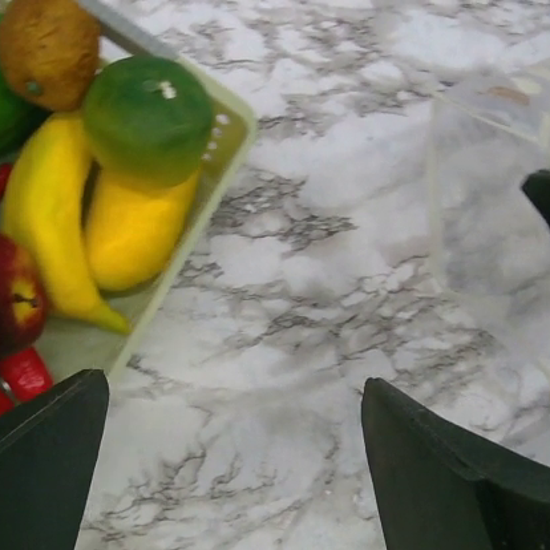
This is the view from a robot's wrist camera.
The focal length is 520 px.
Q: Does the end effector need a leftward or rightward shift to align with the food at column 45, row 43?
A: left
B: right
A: A
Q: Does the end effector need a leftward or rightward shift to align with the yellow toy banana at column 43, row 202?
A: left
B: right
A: A
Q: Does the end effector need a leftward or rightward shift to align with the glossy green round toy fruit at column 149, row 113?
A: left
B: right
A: A
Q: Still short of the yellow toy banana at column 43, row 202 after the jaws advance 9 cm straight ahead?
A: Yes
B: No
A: A
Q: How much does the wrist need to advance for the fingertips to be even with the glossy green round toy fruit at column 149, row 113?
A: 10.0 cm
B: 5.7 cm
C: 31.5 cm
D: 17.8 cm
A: D
